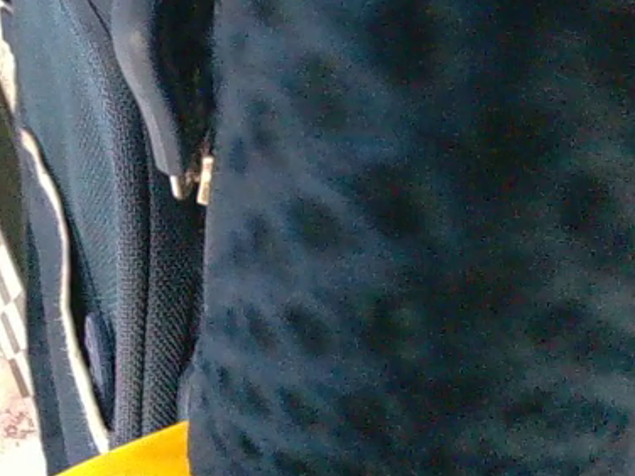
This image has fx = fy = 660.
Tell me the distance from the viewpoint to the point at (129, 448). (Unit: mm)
80 millimeters.
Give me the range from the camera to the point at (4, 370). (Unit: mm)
688 millimeters.
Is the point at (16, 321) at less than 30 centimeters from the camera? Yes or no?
No.
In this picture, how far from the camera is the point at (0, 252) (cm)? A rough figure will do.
51 centimeters.
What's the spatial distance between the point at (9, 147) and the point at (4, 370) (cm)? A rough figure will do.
30 centimeters.
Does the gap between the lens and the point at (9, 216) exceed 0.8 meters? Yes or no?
No.
